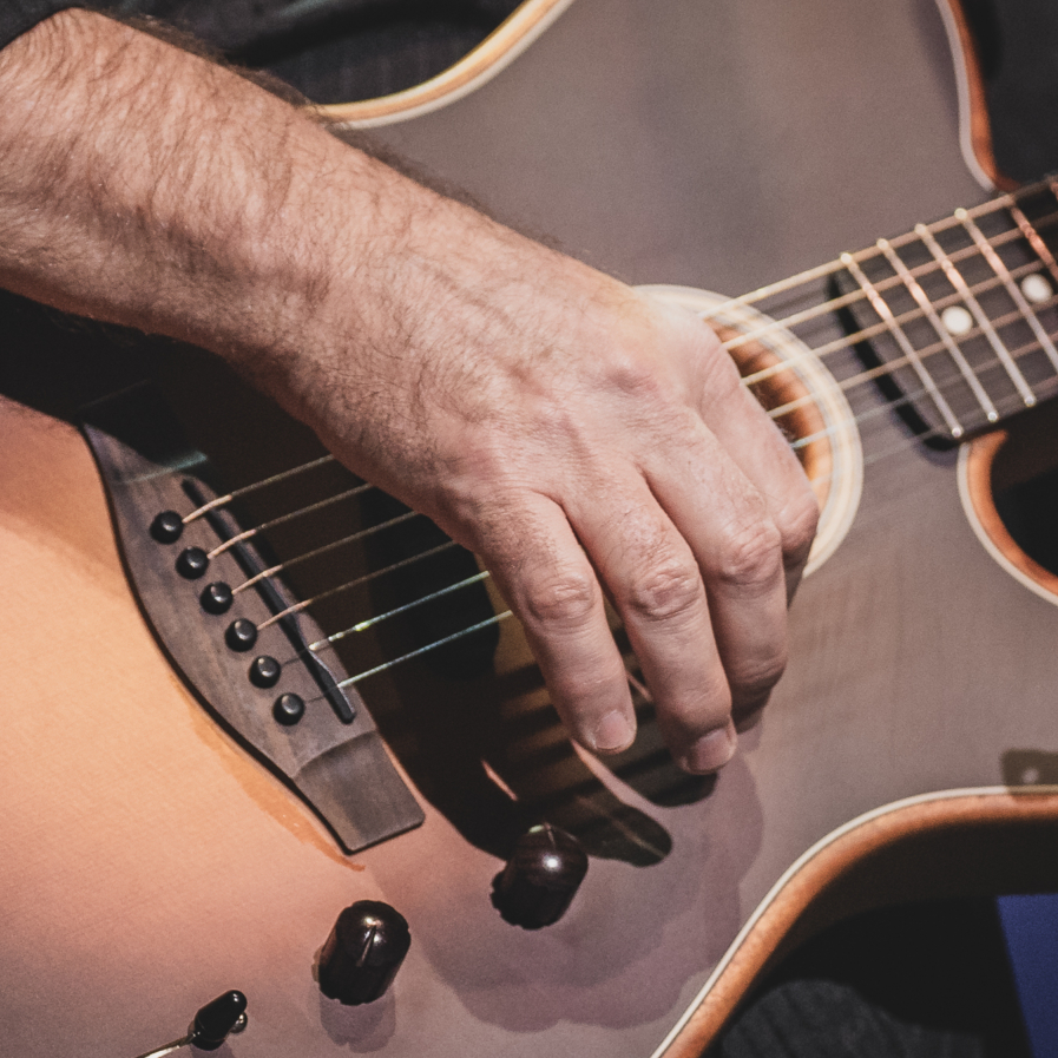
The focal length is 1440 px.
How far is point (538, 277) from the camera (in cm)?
33.3
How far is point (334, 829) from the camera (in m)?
0.33
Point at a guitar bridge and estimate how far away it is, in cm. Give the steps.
Location: (248, 648)
Edges: (86, 425), (388, 836)
Span in pixels = √((388 - 86)² + (836 - 425)²) = 510 px
Physical span ≈ 11.8 cm
Depth = focal length × physical span / span in pixels = 1440 × 11.8 / 510 = 33.3 cm
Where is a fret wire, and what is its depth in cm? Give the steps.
Location: (939, 328)
Edges: (882, 242), (998, 419)
Span in pixels = √((998 - 882)² + (419 - 242)²) = 212 px
Physical span ≈ 5.9 cm
Depth = focal length × physical span / span in pixels = 1440 × 5.9 / 212 = 40.1 cm
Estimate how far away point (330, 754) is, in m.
0.33
